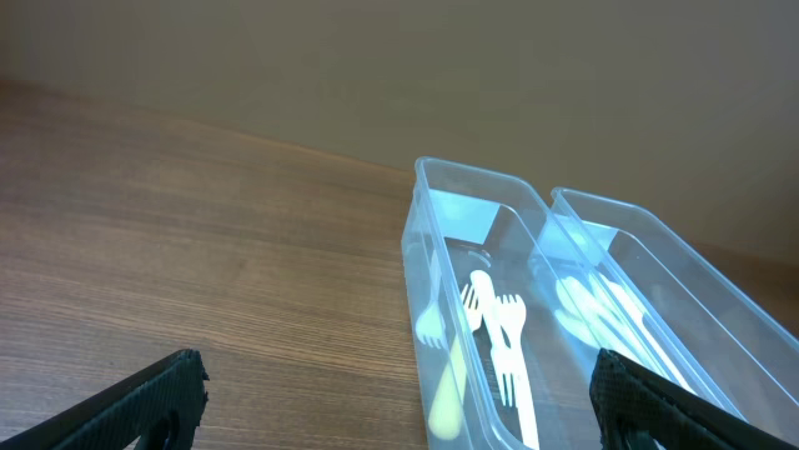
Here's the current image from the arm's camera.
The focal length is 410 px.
Tell me which way, left or right, the TCP should go for the fork container at pixel column 506, row 238.
right
Teleop check — nudging the hand 20 cm forward, would it still be short of the fork container at pixel column 506, row 238? Yes or no?
yes
